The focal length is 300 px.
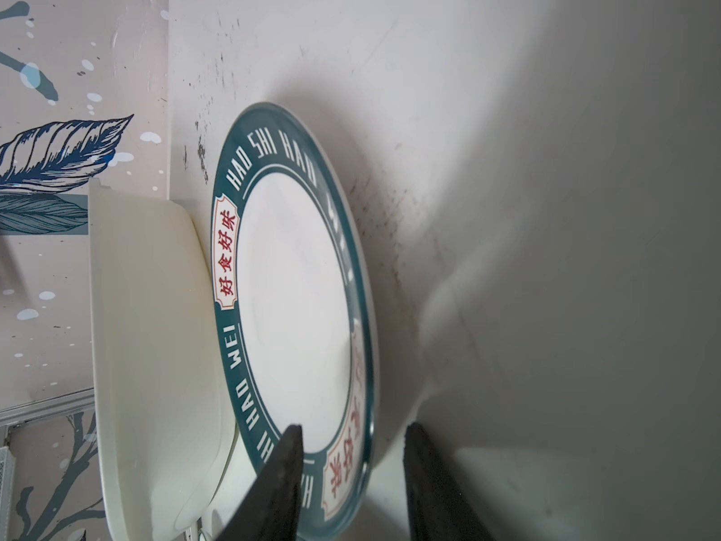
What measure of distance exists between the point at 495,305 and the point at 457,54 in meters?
0.057

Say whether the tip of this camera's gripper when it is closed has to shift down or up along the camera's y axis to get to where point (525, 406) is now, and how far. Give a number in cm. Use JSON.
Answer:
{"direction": "up", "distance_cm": 2.1}

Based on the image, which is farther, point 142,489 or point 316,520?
point 142,489

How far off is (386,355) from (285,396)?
0.286ft

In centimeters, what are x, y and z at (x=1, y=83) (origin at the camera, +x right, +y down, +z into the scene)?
(-43.6, -21.2, 35.6)

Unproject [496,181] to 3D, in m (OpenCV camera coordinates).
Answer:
(0.031, -0.019, 0.069)

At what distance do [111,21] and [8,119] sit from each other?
184 mm

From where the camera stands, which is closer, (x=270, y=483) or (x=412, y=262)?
(x=270, y=483)

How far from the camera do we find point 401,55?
85 mm

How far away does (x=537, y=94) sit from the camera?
0.198 ft

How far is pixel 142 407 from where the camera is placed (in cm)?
20.2

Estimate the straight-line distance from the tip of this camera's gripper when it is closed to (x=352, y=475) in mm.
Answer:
12

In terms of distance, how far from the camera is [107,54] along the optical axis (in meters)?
0.378

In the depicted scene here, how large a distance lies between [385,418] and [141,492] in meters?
0.204

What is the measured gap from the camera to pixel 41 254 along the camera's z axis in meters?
0.523

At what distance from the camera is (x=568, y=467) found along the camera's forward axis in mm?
63

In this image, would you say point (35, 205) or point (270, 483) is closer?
point (270, 483)

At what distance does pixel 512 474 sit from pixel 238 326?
0.607 feet

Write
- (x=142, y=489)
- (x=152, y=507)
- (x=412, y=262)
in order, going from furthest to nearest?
(x=152, y=507) > (x=142, y=489) > (x=412, y=262)

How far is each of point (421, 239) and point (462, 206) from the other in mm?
15

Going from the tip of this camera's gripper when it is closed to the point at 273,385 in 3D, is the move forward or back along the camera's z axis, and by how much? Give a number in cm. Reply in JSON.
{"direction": "forward", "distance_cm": 8.3}

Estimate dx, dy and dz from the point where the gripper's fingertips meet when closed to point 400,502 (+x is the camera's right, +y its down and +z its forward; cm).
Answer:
(1.7, 2.5, 1.0)

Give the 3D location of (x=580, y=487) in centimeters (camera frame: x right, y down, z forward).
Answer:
(4.4, 4.0, 6.2)

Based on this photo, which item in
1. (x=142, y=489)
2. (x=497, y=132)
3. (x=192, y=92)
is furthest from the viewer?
(x=192, y=92)

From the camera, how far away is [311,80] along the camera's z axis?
123 mm

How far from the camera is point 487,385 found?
0.248ft

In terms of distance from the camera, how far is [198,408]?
23.0 centimetres
